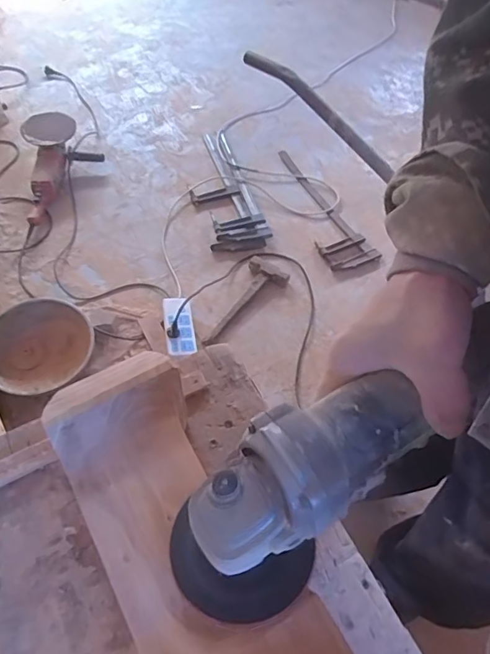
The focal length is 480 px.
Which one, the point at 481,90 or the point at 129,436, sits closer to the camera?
the point at 481,90

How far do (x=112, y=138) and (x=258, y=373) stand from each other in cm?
109.6

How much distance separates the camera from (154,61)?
2078mm

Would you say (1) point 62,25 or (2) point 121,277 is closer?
(2) point 121,277

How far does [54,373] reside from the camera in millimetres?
1292

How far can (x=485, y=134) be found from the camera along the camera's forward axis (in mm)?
301

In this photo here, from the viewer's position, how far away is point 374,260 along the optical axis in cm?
154.8

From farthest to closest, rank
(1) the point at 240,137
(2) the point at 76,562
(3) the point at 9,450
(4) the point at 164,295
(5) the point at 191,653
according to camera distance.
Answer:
(1) the point at 240,137, (4) the point at 164,295, (3) the point at 9,450, (2) the point at 76,562, (5) the point at 191,653

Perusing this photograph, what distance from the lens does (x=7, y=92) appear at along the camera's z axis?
1.822m

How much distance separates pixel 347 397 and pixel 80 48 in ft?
7.551

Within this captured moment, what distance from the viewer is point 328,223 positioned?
164.8cm

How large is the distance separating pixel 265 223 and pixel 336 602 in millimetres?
1317

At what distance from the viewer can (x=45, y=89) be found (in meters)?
1.901

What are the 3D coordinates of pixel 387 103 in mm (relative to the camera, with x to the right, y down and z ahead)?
(572, -899, 1943)

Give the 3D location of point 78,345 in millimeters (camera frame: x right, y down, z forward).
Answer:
(-454, 50, 1316)

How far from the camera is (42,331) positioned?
1.291 meters

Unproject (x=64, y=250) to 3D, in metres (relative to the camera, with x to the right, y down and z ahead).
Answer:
(-0.558, -0.236, 1.491)

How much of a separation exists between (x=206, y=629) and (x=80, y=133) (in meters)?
1.786

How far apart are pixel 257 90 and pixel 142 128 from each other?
1.717 feet

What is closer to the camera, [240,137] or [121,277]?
[121,277]

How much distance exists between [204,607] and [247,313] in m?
1.139

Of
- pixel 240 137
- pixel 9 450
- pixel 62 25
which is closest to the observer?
pixel 9 450

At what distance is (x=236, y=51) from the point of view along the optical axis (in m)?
2.144
